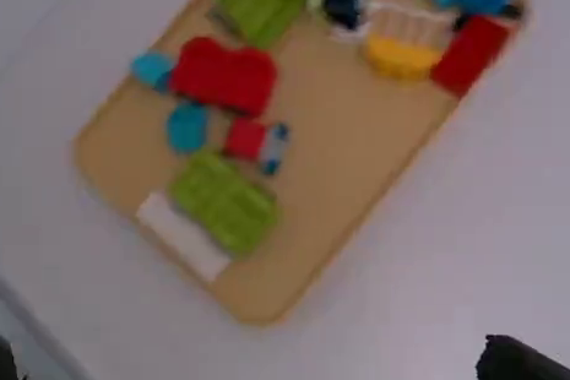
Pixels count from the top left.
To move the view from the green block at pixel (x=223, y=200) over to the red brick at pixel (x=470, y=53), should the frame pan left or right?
right
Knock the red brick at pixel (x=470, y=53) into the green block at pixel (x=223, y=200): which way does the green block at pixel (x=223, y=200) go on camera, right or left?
left
